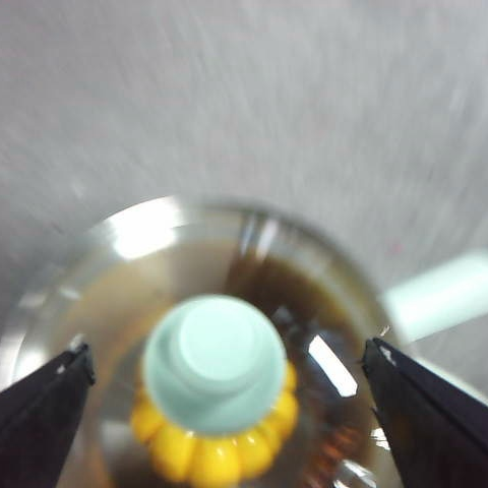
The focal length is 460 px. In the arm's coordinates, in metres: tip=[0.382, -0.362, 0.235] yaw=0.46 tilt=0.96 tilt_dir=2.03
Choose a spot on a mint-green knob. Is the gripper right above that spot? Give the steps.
Mint-green knob: at (214, 368)
Spot straight below the gripper: (232, 379)
Offset right in the image ≈ -0.005 m
Offset up in the image ≈ 0.003 m
Image right, in the arm's axes = (cos(yaw), sin(yaw)) = (cos(0.46), sin(0.46)) = (0.896, 0.444)
Image up, in the arm's axes = (-sin(yaw), cos(yaw)) = (-0.444, 0.896)
Move = offset right · image right + offset up · image up = -0.005 · (0.896, 0.444) + 0.003 · (-0.444, 0.896) = (-0.006, 0.000) m
New position = tip + move = (0.382, -0.362) + (-0.006, 0.000) = (0.376, -0.362) m
Length of the move = √((-0.006)² + 0.000²) = 0.006 m
Lined up (within 0.02 m)? 0.006 < 0.02, so yes
